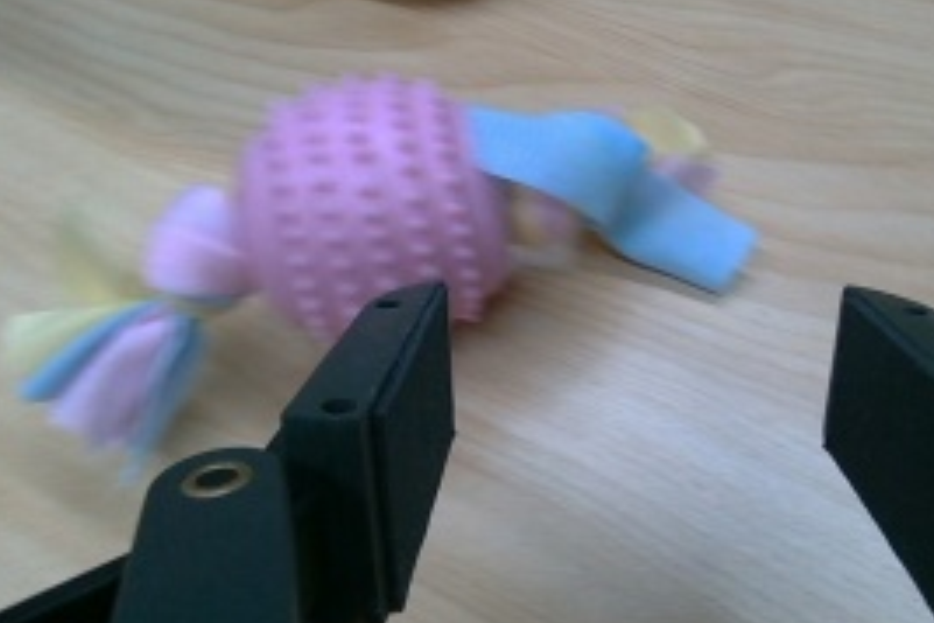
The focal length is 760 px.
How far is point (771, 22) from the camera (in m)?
0.234
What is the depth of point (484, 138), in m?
0.146
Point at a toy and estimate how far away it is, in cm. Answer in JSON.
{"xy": [407, 187], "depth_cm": 13.7}
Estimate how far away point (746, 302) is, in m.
0.178
